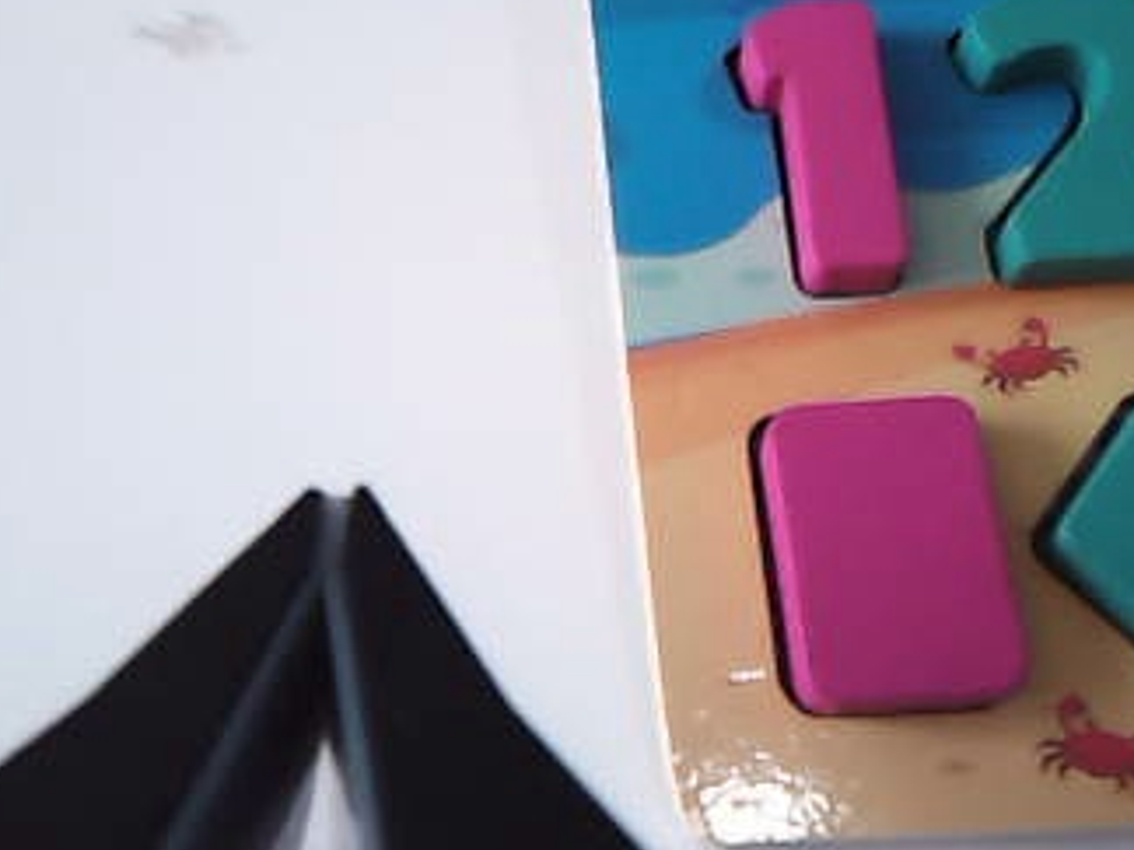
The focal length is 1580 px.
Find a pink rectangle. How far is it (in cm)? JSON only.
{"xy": [883, 554], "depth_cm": 18.0}
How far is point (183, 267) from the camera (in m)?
0.255
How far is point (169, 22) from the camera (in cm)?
30.3
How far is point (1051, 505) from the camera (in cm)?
18.5
